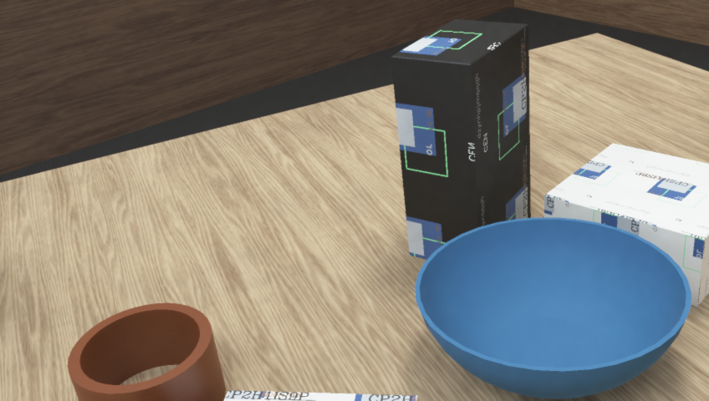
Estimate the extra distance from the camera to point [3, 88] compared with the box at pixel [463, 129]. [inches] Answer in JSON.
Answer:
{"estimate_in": 76.9}
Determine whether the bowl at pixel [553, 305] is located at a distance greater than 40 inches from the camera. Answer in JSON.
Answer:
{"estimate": false}
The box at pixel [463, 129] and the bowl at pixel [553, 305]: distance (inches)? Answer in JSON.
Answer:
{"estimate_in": 5.5}
